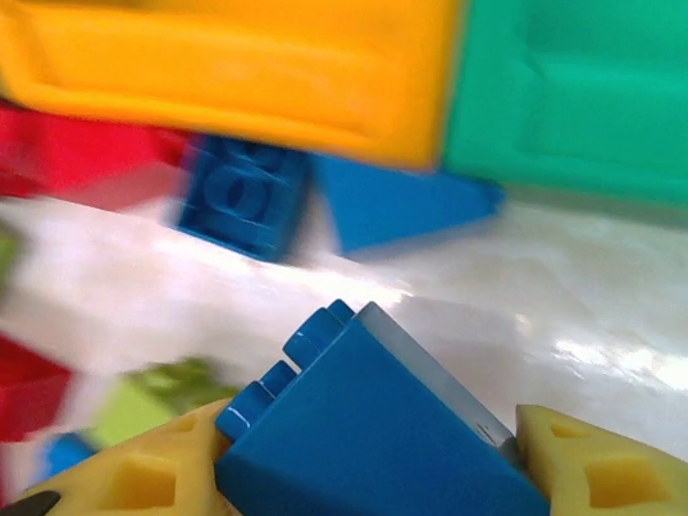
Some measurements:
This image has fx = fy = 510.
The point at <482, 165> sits 10.8 cm from the camera.
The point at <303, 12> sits 15.5 cm from the camera.
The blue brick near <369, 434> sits 7.0 cm from the camera.
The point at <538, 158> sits 10.4 cm from the camera.
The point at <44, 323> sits 17.8 cm from the camera.
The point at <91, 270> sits 17.6 cm from the camera.
